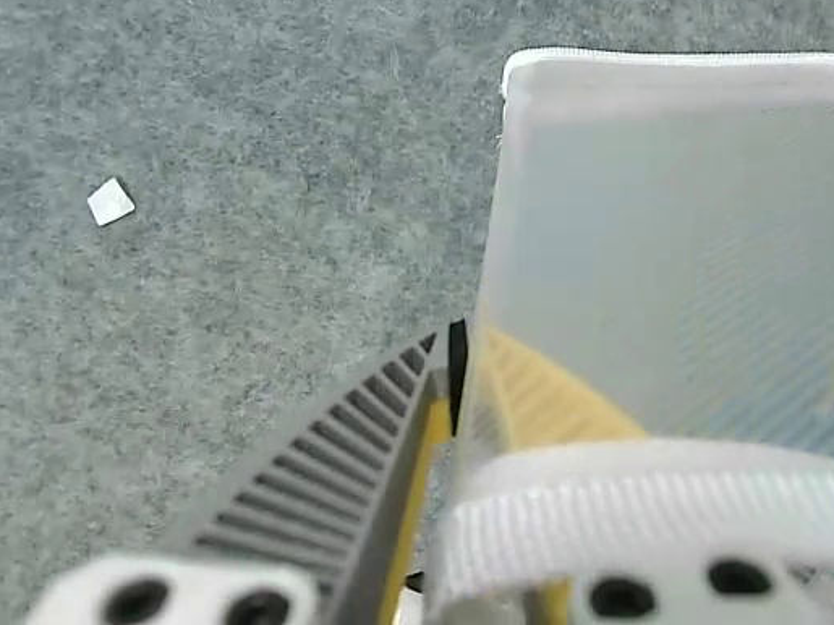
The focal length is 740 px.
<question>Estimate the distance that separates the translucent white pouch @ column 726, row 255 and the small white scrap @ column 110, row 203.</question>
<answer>~8.0 in.</answer>
